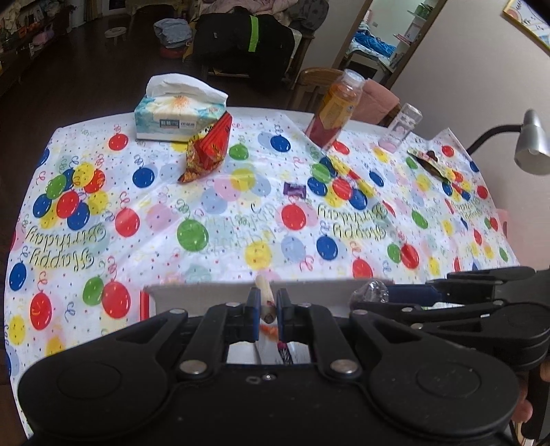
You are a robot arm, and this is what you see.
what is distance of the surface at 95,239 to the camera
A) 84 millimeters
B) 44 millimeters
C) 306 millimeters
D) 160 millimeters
C
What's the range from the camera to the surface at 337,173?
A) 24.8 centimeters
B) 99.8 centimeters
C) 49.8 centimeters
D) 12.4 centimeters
C
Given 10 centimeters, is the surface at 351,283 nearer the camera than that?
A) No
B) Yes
A
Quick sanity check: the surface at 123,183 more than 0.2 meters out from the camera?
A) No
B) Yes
B
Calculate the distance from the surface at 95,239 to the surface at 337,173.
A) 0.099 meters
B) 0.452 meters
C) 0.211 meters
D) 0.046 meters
B
